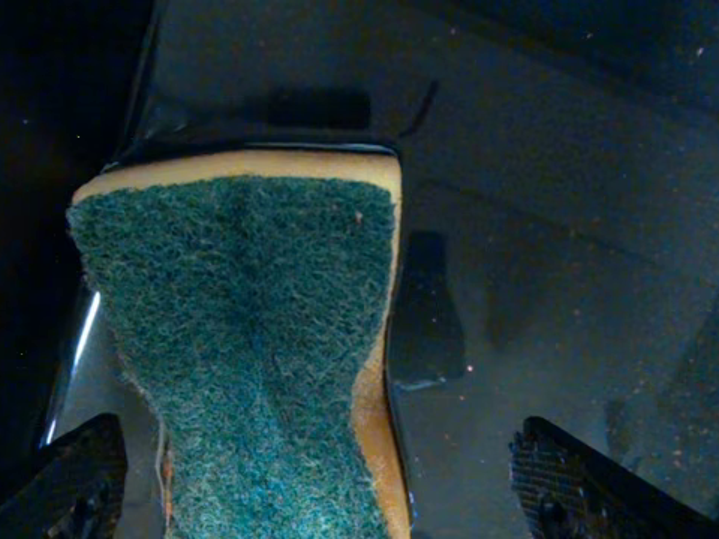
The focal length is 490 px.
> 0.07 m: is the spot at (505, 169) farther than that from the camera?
Yes
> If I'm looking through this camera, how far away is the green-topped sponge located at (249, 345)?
0.084 m
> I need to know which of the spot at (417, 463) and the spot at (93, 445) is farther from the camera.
The spot at (417, 463)
